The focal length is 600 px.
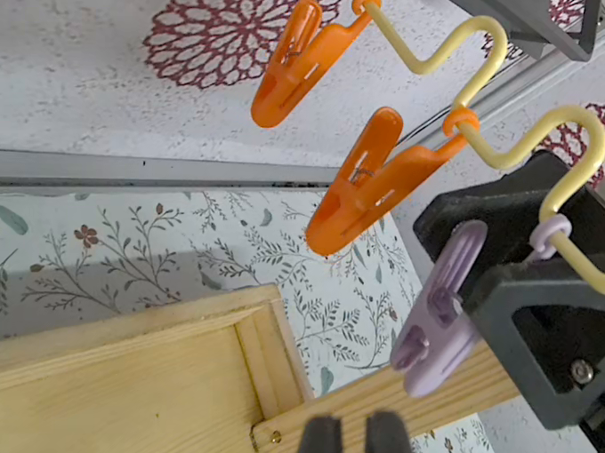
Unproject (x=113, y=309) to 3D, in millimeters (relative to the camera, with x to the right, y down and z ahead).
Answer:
(-138, 52, 483)

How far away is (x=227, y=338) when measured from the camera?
0.544m

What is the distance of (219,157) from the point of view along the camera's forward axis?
26.45 inches

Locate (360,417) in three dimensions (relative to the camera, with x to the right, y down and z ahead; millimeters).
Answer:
(45, 125, 464)

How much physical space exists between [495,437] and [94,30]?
70.8cm

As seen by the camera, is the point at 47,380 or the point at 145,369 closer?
the point at 47,380

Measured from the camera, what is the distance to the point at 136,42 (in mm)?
442

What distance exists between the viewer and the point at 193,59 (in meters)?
0.488

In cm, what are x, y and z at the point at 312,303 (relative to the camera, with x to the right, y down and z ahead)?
(1.3, 7.0, 65.7)

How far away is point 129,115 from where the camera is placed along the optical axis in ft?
1.735

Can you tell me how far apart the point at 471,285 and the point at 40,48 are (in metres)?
0.342

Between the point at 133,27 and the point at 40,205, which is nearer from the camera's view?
the point at 133,27

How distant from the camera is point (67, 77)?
450mm

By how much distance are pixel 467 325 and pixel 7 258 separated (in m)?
0.353

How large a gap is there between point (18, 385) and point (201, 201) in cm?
23.5

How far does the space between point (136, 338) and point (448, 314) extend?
0.288m

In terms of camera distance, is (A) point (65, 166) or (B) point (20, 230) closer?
(B) point (20, 230)

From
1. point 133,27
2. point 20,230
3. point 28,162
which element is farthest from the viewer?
point 28,162

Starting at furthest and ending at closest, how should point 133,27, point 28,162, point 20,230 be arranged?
point 28,162 → point 20,230 → point 133,27

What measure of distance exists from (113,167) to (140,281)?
0.109 meters

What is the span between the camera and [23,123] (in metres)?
0.478

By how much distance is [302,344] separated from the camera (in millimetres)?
619

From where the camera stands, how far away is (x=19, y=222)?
458 millimetres
